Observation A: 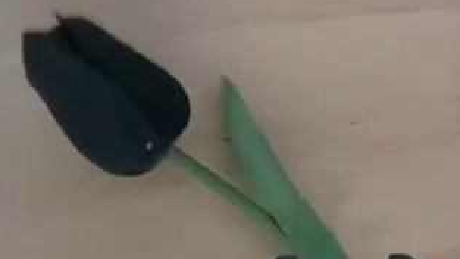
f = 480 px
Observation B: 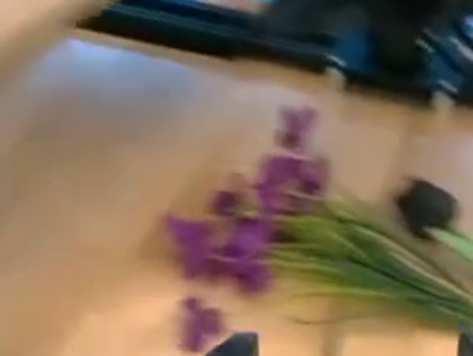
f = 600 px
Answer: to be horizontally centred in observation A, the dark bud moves right.
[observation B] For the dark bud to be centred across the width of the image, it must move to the left.
